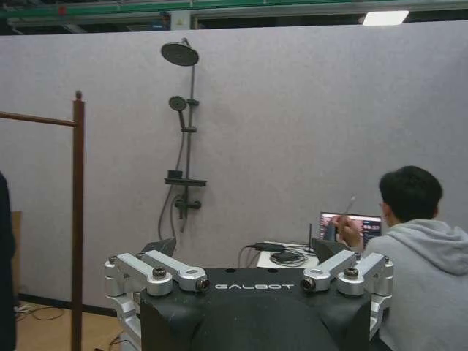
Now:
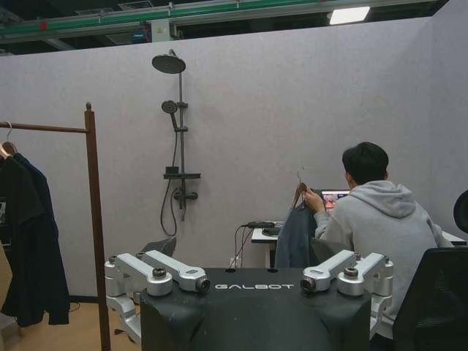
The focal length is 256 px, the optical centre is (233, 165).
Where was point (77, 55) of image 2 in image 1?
[84, 39]
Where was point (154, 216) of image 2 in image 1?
[151, 223]
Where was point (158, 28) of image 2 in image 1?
[178, 20]
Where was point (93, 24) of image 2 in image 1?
[112, 11]
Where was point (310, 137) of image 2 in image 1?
[335, 150]
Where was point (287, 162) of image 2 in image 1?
[305, 177]
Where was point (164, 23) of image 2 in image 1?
[185, 14]
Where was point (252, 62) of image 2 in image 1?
[276, 60]
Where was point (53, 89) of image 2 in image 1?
[57, 75]
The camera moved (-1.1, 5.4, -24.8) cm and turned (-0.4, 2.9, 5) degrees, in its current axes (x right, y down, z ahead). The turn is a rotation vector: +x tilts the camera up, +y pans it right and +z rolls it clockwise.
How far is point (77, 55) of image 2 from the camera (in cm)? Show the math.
Match in image 1: (84, 39)
Lens distortion: small
Without the rotation = (84, 39) rotated by (0.4, -2.9, -5) degrees = (55, 47)
Parallax in x = 55 - 77 = -22 px
Pixels from centre = 55 - 233 = -178 px
Depth = (focal length × move right - pixels from centre × move ahead) / parallax = (256 × (-1.1) - (-178) × (-24.8)) / (-22) = (-281.6 - 4414.4) / (-22) = -4696 / (-22) = 213.5 cm
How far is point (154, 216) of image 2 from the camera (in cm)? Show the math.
Match in image 1: (151, 223)
Lens distortion: small
Without the rotation = (151, 223) rotated by (0.4, -2.9, -5) degrees = (142, 230)
Parallax in y = 230 - 216 = 14 px
Pixels from centre = 230 - 165 = 65 px
Depth = (focal length × move down - pixels from centre × move ahead) / parallax = (256 × 5.4 - 65 × (-24.8)) / 14 = (1382.4 - (-1612)) / 14 = 2994.4 / 14 = 213.9 cm
